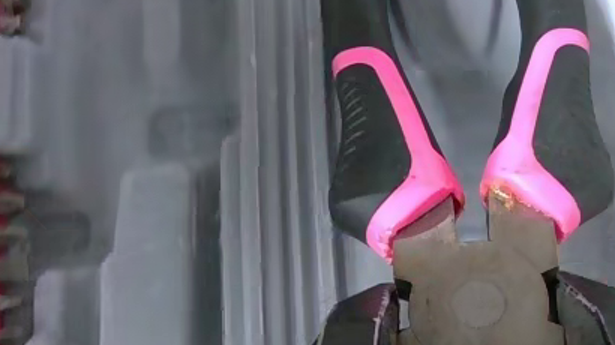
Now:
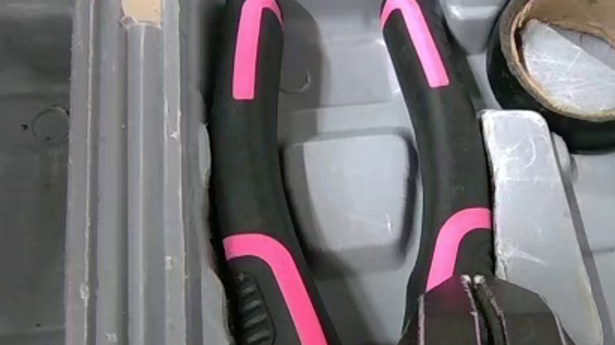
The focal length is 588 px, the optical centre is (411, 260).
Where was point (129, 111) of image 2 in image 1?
out of view
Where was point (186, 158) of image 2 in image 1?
out of view
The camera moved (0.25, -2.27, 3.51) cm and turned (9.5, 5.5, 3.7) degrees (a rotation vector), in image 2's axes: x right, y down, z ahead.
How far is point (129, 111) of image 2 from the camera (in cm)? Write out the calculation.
Match in image 1: out of view, so can't triangulate
Depth by eye ≈ 10.2 cm
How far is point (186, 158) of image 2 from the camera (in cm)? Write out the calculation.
Match in image 1: out of view, so can't triangulate
Depth by eye ≈ 9.7 cm
